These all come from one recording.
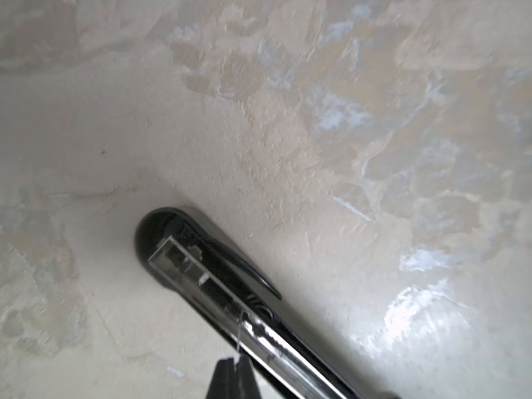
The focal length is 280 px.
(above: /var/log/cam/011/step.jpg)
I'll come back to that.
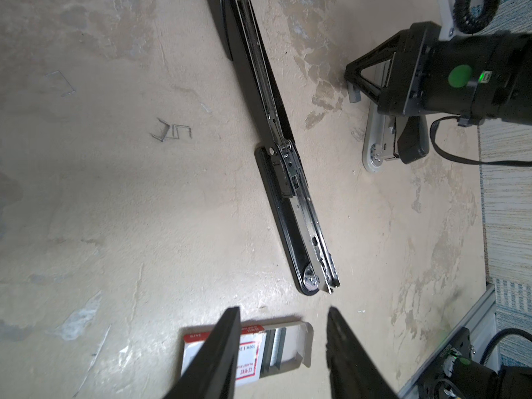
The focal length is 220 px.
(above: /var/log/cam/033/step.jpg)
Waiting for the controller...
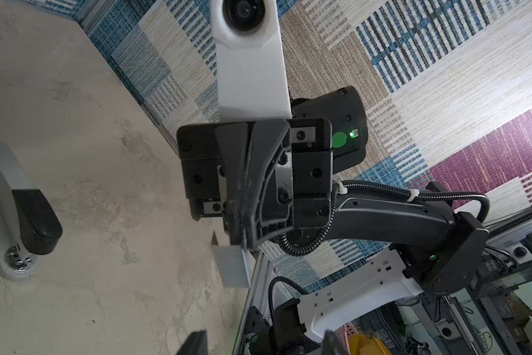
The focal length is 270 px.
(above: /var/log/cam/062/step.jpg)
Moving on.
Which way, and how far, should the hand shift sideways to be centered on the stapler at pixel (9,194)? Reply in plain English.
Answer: It comes to 25.9 cm left.
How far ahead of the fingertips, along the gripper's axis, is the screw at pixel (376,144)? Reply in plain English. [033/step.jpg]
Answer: 22.8 cm ahead.
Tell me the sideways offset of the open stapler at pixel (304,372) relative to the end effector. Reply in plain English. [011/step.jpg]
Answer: Probably 3.0 cm right.
